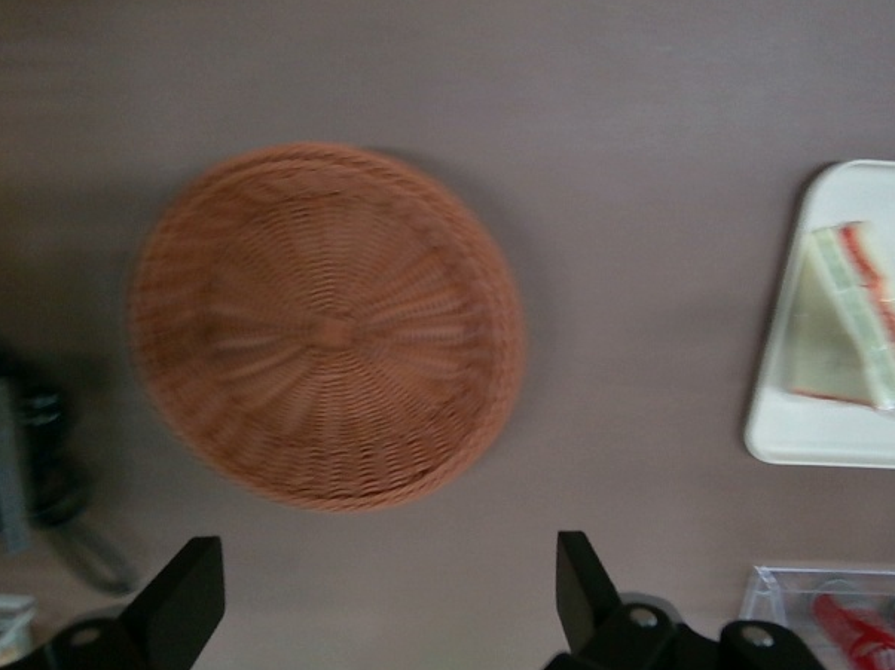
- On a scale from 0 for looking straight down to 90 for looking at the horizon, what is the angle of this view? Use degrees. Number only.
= 20
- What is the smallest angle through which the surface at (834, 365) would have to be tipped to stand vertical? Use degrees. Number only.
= 87
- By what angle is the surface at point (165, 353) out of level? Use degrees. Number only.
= 52
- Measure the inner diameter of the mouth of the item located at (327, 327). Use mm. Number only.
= 274
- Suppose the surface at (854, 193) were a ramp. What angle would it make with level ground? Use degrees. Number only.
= 0
